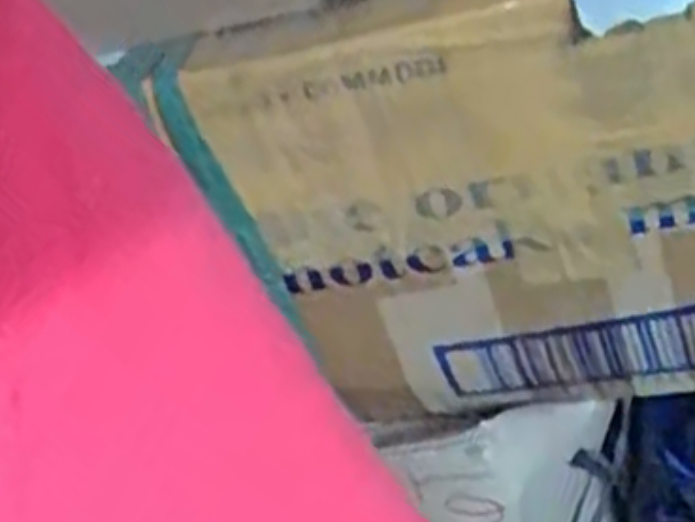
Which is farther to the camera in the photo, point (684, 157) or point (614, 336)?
point (614, 336)

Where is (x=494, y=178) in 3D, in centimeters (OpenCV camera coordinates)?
(5.7, -3.2, 47.2)

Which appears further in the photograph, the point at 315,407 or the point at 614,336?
the point at 614,336

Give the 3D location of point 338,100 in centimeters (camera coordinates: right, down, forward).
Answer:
(-0.4, -6.1, 47.1)

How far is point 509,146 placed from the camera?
46.2cm

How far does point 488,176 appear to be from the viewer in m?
0.47

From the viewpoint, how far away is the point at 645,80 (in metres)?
0.43

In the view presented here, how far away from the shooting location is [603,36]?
424 millimetres

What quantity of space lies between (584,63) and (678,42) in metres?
0.03

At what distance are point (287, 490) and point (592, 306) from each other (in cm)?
29.1

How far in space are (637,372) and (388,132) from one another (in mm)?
159

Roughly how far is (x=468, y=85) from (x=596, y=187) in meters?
0.06

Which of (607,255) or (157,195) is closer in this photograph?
(157,195)

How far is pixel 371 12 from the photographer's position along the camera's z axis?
44.8 cm

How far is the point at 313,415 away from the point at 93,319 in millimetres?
64

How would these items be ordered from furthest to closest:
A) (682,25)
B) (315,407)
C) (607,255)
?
(607,255) > (682,25) > (315,407)

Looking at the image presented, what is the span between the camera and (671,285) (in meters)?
0.49

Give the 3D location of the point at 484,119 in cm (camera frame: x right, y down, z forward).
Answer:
(5.1, -5.3, 45.6)

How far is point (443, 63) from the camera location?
44.9 centimetres

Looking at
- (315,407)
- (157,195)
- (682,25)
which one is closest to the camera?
(157,195)

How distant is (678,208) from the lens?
18.26 inches

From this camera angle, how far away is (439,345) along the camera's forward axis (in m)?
0.53

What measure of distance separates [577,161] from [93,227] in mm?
298
